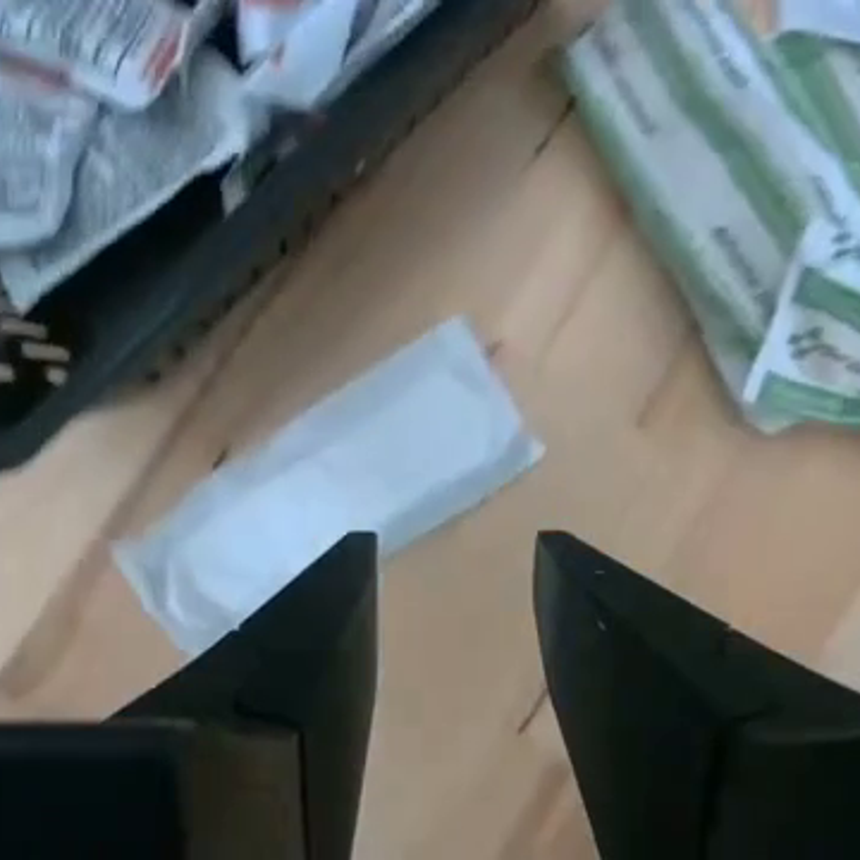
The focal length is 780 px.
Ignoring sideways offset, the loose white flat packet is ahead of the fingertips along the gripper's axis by 47 millimetres.
